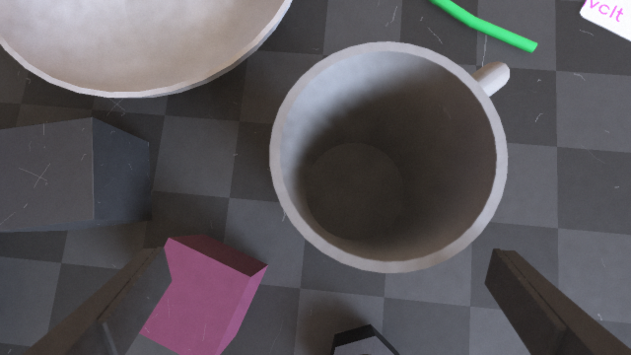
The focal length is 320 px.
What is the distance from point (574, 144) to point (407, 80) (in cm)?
16.0

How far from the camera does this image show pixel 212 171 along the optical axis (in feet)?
0.675

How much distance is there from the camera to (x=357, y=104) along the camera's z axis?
0.135m

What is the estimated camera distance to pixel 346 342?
0.171 m

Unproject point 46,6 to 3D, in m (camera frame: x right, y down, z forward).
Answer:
(-0.168, -0.107, 0.198)

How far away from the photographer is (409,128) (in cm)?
14.4

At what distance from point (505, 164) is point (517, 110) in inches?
5.71

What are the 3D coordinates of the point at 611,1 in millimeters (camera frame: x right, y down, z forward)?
(198, -117, 211)

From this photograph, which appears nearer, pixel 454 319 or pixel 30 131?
pixel 30 131

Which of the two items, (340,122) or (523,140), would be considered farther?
(523,140)

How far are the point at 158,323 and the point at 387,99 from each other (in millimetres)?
146

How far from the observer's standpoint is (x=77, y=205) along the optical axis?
0.502 feet

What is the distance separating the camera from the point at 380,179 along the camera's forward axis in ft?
0.646

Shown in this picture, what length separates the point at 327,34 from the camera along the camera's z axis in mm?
216

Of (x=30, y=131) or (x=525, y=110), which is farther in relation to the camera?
(x=525, y=110)

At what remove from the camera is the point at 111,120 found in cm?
21.3

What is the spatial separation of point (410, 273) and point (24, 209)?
207 mm
